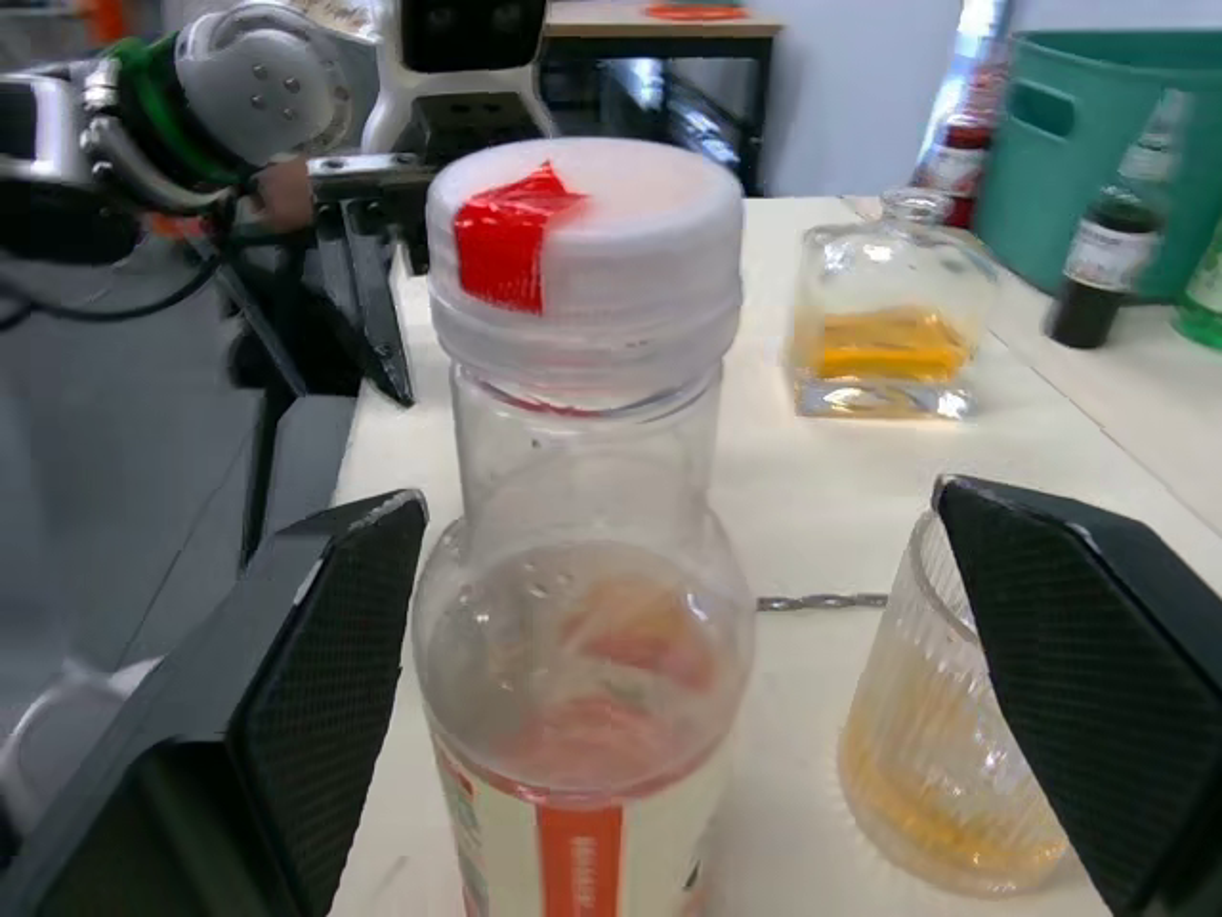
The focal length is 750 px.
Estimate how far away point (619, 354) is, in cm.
8.1
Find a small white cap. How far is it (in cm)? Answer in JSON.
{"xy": [638, 266], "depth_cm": 7.5}
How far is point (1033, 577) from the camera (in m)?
0.080
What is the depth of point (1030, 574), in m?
0.081
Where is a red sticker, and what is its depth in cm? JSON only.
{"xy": [503, 220], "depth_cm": 7.6}
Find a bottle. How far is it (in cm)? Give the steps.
Location: (1117, 237)
Endpoints: (1092, 203), (1162, 238)
Apparent size = √((1162 - 1092)² + (238 - 203)²) = 78 px
Physical size ≈ 4.3 cm
Distance from the camera = focal length · physical size / apparent size = 750 · 4.3 / 78 = 41.3 cm
